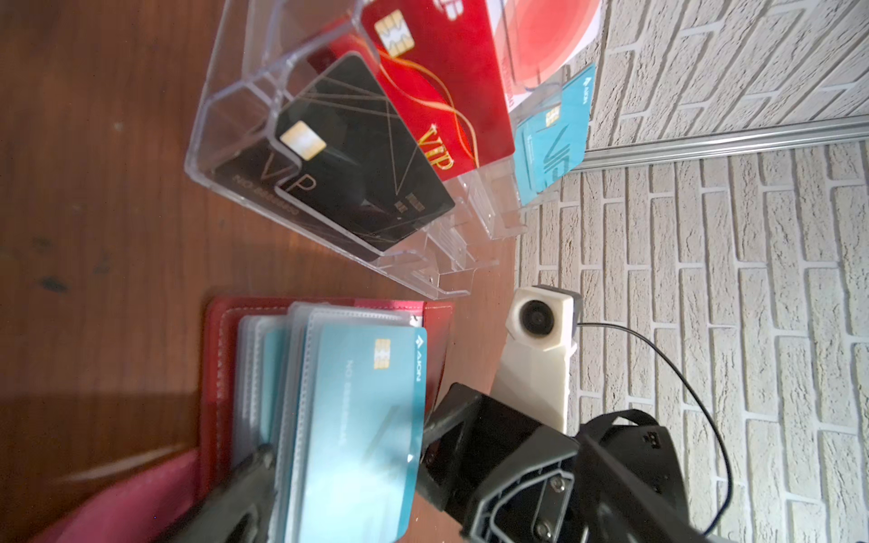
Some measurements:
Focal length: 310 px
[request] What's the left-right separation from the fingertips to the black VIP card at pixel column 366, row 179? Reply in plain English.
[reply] From here, 0.021 m left.
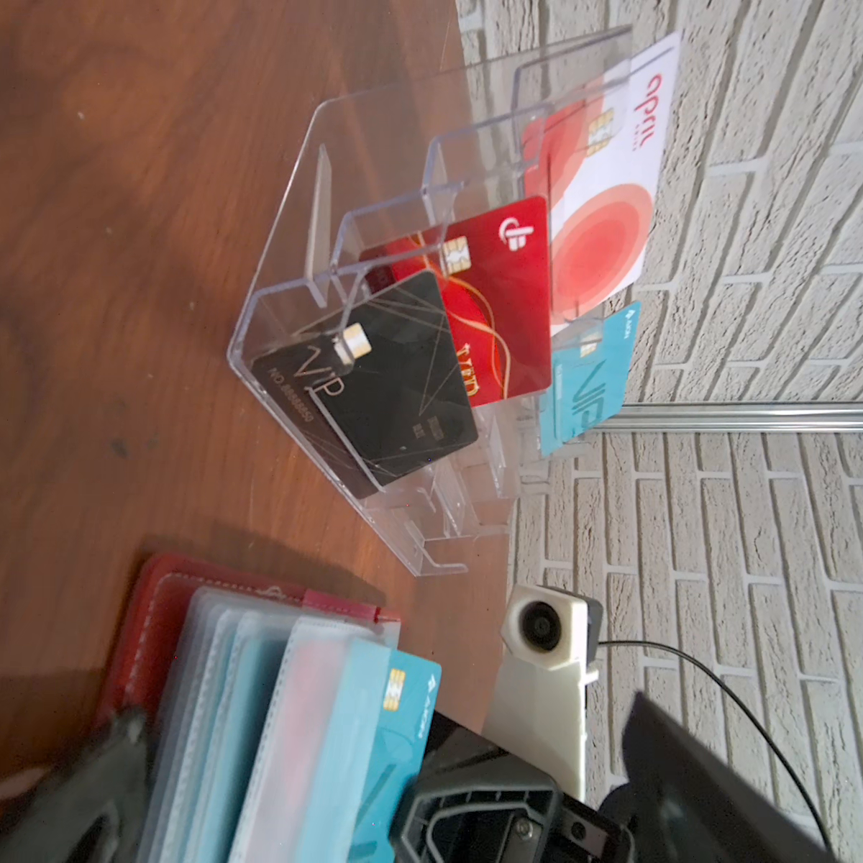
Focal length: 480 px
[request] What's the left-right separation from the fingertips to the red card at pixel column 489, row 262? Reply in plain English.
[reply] From here, 0.033 m right.
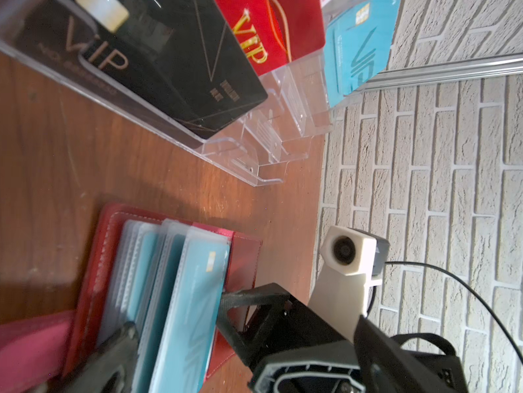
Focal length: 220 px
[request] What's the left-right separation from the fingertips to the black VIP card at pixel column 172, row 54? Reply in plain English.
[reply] From here, 0.027 m left.
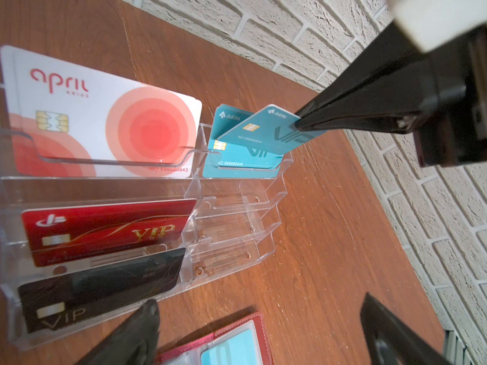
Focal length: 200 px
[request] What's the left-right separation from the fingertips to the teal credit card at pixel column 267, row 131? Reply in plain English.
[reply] From here, 0.007 m right.
